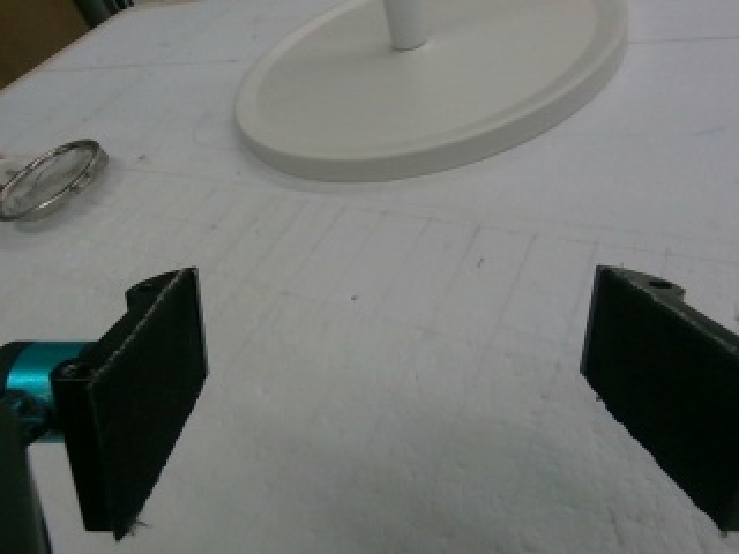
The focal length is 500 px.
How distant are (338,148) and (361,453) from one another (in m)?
0.135

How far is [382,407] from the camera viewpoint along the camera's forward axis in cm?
14.4

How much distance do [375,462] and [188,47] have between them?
401 millimetres

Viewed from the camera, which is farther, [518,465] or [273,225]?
[273,225]

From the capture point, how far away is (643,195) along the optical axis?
173 millimetres

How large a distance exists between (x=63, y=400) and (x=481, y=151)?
7.11 inches

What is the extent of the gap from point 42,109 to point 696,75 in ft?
1.504

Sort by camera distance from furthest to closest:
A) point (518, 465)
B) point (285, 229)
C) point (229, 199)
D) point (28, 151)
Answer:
point (28, 151)
point (229, 199)
point (285, 229)
point (518, 465)

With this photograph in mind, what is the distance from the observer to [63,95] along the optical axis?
0.417m

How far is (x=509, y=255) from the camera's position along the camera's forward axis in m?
0.170

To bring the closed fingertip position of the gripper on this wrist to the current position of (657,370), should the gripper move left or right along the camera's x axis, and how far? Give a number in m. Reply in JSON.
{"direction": "right", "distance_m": 0.042}

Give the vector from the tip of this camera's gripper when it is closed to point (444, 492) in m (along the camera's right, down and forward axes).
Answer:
(0.016, 0.047, 0.011)

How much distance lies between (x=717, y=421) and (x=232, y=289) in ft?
0.524

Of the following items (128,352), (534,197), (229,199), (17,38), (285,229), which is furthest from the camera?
(17,38)

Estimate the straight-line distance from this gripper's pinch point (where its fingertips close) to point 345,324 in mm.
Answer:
56

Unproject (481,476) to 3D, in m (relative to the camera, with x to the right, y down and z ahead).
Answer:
(0.027, 0.049, 0.124)

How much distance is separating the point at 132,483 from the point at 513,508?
87 millimetres

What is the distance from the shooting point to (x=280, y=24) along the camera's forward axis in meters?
0.388

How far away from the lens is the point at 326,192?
0.220 m

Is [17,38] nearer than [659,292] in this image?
No

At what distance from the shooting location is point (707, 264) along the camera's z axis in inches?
5.85

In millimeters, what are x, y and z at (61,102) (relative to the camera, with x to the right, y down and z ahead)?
(-260, -147, 406)

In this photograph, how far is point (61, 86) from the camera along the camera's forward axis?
0.435 metres

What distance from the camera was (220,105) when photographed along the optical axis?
1.028ft

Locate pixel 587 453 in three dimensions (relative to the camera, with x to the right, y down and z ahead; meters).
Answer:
(0.052, 0.042, 0.122)

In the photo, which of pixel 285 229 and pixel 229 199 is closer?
pixel 285 229

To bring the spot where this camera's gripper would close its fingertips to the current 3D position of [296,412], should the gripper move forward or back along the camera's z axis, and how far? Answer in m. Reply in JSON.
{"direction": "forward", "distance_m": 0.037}
